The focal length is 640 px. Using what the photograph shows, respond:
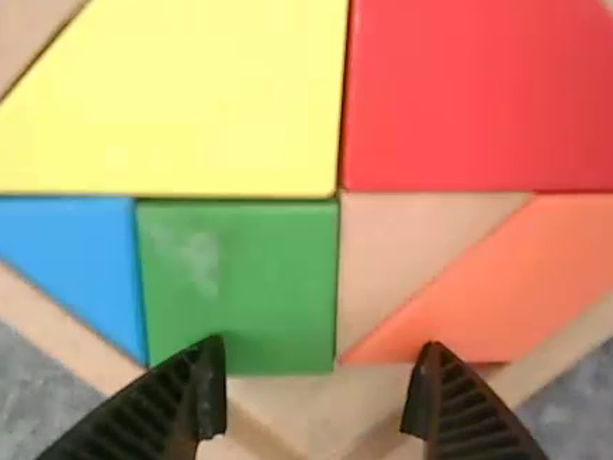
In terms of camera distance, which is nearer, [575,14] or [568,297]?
[575,14]

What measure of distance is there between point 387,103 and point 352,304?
41mm

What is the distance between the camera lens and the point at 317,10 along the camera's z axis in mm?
107

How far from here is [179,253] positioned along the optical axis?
120 millimetres

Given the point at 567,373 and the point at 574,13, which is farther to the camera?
the point at 567,373

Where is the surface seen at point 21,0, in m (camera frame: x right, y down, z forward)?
(-0.046, -0.037, 0.101)

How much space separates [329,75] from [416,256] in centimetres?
4.0

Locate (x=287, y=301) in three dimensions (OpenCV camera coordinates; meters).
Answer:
(-0.004, 0.014, 0.126)

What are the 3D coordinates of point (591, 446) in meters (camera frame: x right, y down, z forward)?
(0.069, 0.053, 0.160)

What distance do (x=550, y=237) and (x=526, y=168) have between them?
16 mm

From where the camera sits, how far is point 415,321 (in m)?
0.131

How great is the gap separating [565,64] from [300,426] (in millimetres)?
91

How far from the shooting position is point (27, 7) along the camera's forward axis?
0.332ft

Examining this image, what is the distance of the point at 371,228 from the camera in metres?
0.123

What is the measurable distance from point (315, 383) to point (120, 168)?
6.3 cm

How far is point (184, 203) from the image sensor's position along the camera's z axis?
117 mm

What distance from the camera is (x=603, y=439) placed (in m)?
0.159

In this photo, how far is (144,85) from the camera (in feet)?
0.355

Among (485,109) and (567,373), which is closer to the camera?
(485,109)

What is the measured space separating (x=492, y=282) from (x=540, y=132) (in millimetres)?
30

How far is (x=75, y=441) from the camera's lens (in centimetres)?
9.2
